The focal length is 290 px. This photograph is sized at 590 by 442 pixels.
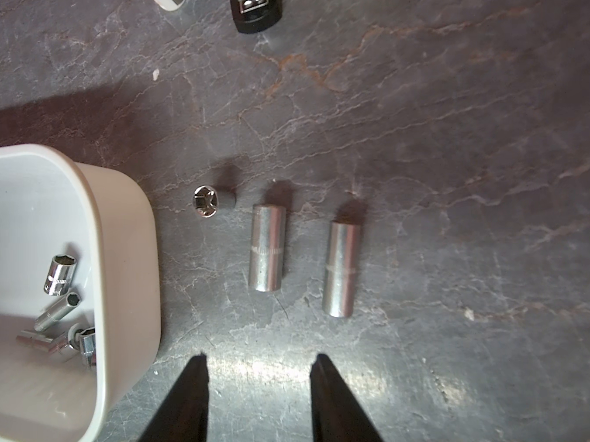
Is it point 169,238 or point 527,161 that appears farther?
point 169,238

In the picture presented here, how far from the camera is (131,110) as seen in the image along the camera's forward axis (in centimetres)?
19.9

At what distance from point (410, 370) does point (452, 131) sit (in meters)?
0.121

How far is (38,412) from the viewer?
0.176 meters

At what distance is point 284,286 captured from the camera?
18.6 cm

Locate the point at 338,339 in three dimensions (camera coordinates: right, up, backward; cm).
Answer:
(2.4, -6.5, -18.2)

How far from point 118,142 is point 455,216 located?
0.224 m

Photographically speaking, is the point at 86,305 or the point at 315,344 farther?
the point at 86,305

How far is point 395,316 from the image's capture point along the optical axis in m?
0.174

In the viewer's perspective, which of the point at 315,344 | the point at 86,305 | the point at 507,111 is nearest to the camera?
the point at 507,111

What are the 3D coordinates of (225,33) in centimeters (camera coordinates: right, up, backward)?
(-4.6, 11.3, -18.1)

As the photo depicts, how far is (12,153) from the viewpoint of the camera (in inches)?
5.59

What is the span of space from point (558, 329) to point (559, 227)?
0.045 m

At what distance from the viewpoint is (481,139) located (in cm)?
15.9

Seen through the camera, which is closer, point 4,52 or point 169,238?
point 169,238

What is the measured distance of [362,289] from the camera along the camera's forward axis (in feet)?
0.581

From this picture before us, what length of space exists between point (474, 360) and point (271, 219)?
4.90 inches

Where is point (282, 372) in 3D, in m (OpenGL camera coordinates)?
(-0.009, -0.089, -0.190)

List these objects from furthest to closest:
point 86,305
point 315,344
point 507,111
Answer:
point 86,305, point 315,344, point 507,111

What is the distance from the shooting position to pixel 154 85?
0.194m

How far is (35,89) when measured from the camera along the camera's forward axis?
0.718 ft

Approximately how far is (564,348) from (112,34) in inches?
12.79
